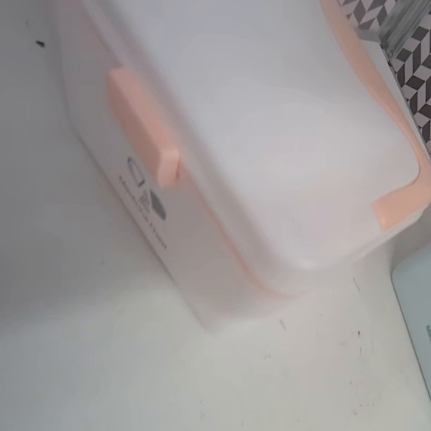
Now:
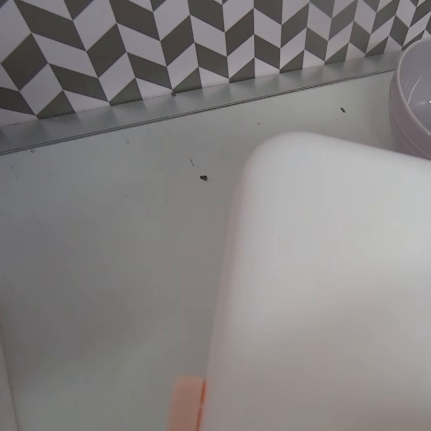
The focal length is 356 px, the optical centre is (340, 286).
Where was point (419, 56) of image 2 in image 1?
hidden
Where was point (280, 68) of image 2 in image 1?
out of view
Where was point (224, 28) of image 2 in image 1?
out of view
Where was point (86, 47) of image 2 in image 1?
out of view
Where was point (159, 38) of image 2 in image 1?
out of view
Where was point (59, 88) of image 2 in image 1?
out of view
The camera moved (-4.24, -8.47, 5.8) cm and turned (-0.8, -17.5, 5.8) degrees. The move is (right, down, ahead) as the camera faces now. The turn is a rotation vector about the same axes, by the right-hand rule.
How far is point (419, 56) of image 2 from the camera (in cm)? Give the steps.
Same point in image 1: hidden, so can't triangulate
Depth ≈ 32.4 cm
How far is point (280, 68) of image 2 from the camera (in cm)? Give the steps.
Same point in image 1: out of view, so can't triangulate
Depth ≈ 35.0 cm
